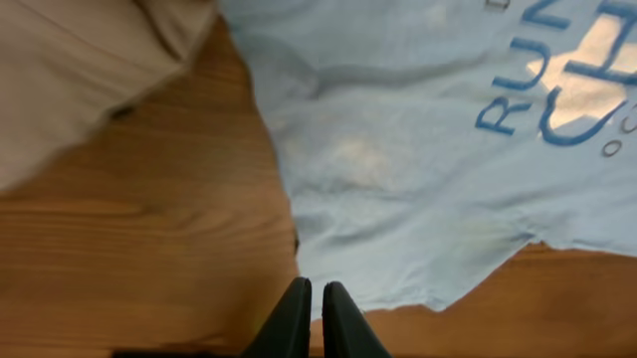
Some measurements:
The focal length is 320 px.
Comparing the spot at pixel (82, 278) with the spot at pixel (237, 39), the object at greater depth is the spot at pixel (82, 278).
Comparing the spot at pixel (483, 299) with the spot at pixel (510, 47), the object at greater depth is the spot at pixel (483, 299).
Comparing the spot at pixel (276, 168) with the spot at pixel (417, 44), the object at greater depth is the spot at pixel (276, 168).
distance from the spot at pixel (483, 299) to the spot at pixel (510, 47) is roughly 25cm
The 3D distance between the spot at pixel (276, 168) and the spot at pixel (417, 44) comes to 12cm.
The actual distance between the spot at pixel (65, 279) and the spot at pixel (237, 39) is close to 26cm.
